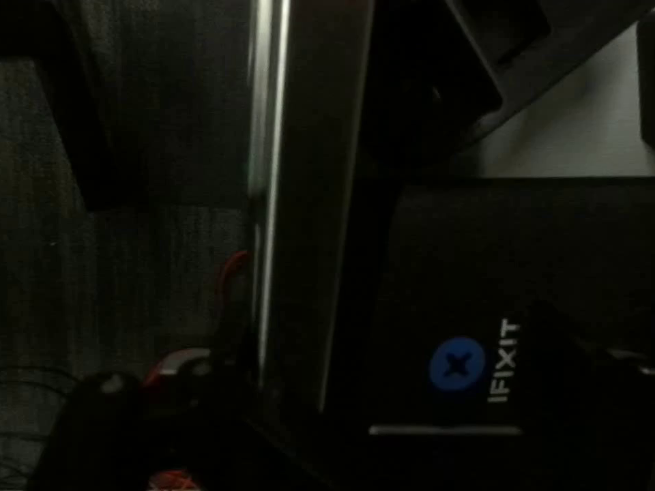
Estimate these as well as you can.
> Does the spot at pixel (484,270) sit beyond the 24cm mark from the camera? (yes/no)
no
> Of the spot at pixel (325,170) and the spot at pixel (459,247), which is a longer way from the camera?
the spot at pixel (459,247)
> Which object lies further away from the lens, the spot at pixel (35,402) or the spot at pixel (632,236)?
the spot at pixel (35,402)
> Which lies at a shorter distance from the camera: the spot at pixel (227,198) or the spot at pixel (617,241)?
the spot at pixel (617,241)
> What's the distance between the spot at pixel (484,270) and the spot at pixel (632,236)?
5.0cm
